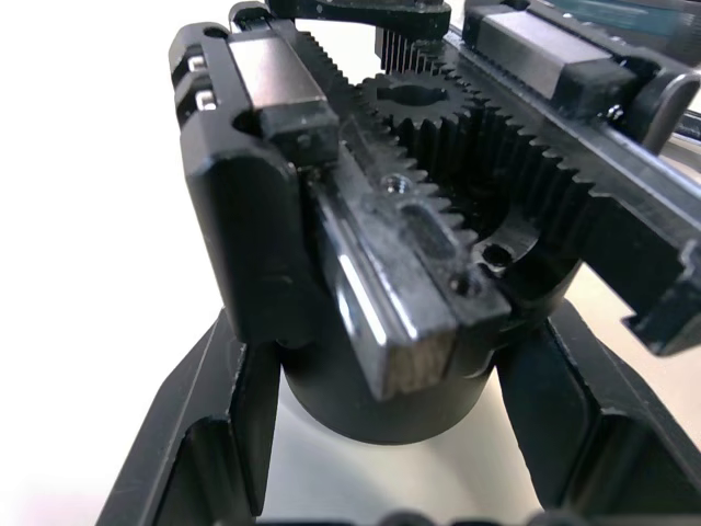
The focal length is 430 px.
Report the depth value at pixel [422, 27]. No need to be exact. ~3 in.
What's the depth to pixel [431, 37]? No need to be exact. ~3 in.
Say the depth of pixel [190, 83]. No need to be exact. ~2 in.
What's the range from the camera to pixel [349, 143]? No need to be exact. ~2 in.
